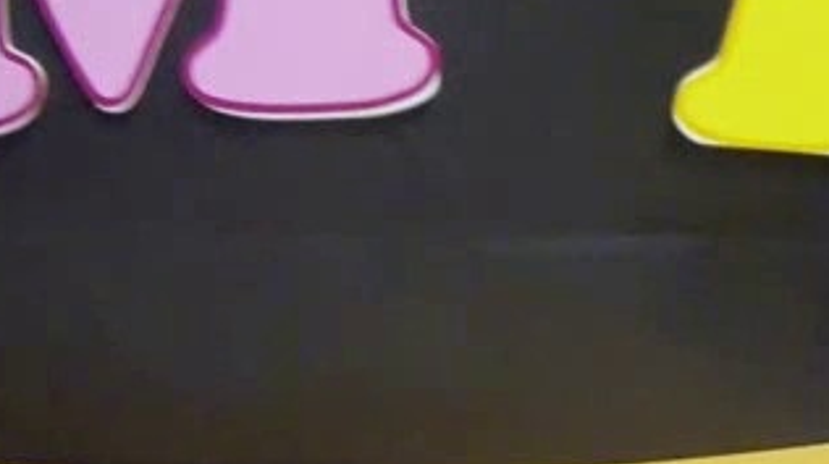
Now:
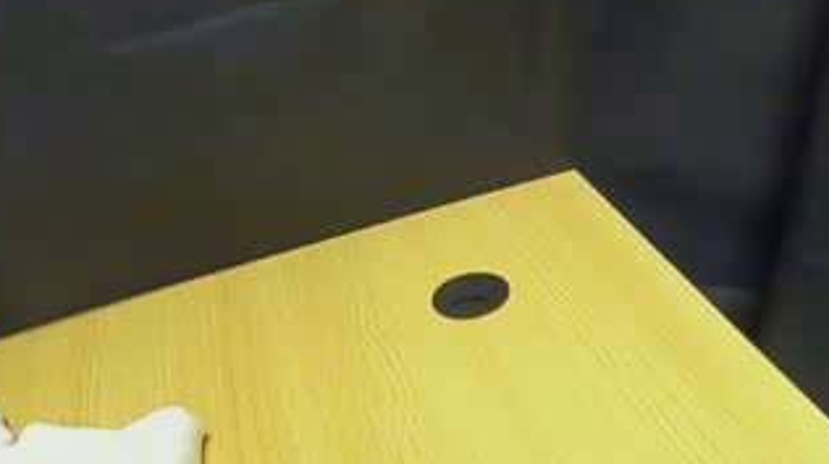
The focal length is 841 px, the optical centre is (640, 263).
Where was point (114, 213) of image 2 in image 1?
[411, 396]
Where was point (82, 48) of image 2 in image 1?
[438, 230]
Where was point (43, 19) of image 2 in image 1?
[412, 190]
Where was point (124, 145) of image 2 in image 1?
[448, 334]
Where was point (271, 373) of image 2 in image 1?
out of view
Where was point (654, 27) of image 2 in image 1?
out of view
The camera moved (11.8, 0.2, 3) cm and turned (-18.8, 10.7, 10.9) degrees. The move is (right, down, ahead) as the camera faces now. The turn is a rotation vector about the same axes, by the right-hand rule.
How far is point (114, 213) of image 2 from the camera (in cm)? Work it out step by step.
Match in image 1: (411, 396)
Lens distortion: too large to triangulate
Depth by eye ≈ 53.4 cm
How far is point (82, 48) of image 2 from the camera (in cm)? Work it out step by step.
Match in image 1: (438, 230)
Lens distortion: too large to triangulate
Depth by eye ≈ 44.8 cm
